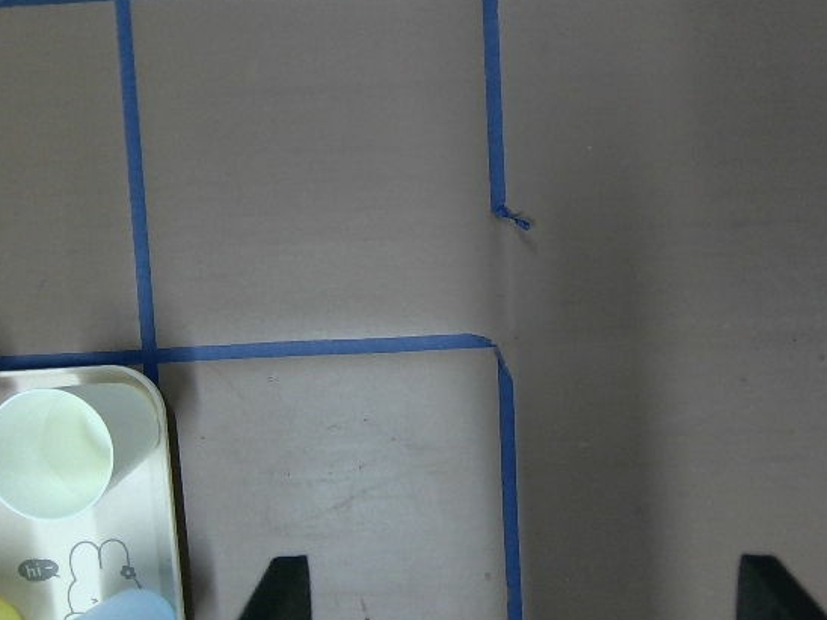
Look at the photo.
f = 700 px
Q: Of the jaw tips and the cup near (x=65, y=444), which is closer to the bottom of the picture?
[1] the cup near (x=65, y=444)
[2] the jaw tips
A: 2
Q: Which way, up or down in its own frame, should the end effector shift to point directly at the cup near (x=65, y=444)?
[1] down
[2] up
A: 1
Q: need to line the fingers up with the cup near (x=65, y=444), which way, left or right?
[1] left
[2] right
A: 1
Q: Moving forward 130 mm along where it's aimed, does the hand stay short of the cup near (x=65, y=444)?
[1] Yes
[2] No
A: 1
